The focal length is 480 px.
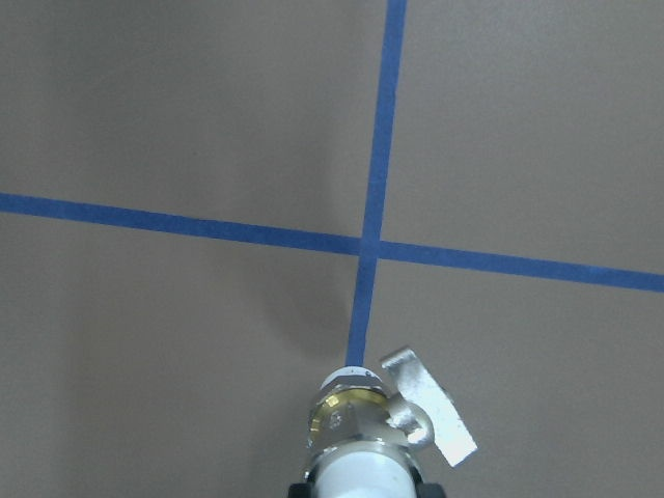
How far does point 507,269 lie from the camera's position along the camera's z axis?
0.263 m

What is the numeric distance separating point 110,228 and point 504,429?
9.61 inches

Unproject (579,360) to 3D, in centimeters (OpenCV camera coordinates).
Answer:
(13.8, 6.1, 26.9)

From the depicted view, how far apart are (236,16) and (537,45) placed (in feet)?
0.516

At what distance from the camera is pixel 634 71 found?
25.3 cm

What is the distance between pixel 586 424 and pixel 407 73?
220 mm

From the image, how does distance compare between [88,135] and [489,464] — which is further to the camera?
[489,464]

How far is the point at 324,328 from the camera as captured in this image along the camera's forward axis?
26.5cm

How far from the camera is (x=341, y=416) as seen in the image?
0.581ft

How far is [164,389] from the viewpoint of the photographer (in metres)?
0.267

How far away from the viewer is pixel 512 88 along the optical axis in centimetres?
25.3

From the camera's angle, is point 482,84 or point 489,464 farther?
point 489,464

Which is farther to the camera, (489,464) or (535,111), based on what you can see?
(489,464)

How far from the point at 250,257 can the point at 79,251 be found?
92 mm

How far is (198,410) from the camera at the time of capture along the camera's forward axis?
268 mm

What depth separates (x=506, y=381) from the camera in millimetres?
270

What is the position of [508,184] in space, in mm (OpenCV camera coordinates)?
(95, -36, 258)

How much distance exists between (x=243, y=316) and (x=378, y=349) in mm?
76

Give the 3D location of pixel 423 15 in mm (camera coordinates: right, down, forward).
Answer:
(47, -122, 249)

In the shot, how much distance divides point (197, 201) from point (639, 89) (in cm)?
24.2

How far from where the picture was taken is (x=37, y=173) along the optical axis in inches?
9.97
